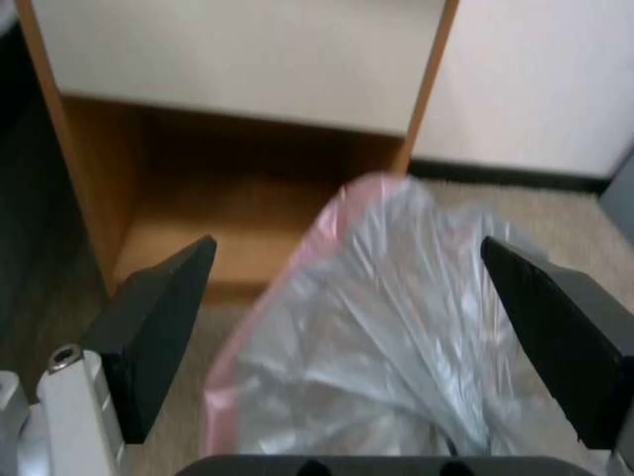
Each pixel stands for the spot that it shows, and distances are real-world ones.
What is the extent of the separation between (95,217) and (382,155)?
37.3 centimetres

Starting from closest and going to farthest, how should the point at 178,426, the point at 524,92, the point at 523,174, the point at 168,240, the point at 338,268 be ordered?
the point at 338,268 < the point at 178,426 < the point at 168,240 < the point at 524,92 < the point at 523,174

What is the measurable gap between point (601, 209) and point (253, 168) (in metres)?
0.996

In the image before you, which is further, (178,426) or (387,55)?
(178,426)

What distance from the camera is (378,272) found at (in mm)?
233

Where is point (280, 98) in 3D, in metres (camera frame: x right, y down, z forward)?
(-0.038, -0.105, 0.324)

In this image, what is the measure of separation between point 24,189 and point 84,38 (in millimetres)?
315

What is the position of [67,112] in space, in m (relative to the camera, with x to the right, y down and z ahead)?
(-0.251, -0.094, 0.317)

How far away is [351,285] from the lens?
0.227 m

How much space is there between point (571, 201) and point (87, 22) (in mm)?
1127

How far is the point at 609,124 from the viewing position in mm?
810

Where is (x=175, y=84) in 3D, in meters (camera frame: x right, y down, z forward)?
(-0.135, -0.108, 0.303)

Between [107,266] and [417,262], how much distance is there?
0.413m

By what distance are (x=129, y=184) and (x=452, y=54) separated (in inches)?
25.22

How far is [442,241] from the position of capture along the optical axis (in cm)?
24.0

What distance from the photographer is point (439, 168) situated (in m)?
0.820

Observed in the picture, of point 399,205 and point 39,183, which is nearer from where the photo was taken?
point 399,205

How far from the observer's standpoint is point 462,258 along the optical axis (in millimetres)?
233

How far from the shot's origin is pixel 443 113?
74.3cm

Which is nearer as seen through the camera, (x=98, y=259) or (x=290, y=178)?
(x=98, y=259)

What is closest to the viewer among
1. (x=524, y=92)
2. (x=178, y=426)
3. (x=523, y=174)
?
(x=178, y=426)

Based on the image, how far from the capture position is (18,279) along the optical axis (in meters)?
0.460

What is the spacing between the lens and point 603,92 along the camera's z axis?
759 mm
